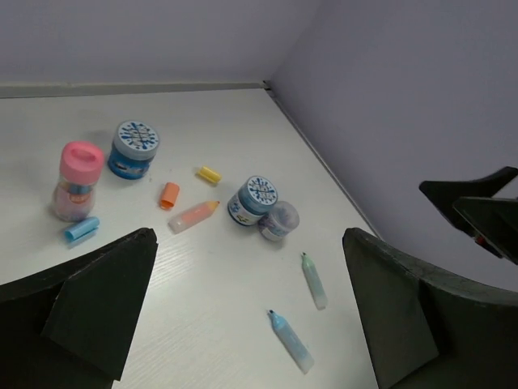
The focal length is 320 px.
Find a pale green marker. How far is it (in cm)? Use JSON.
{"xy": [308, 267], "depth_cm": 58.9}
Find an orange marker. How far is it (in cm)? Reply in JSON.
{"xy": [191, 216], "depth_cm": 51.4}
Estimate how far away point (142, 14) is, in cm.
53.2
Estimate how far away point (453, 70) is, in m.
0.64
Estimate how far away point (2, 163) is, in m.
0.41
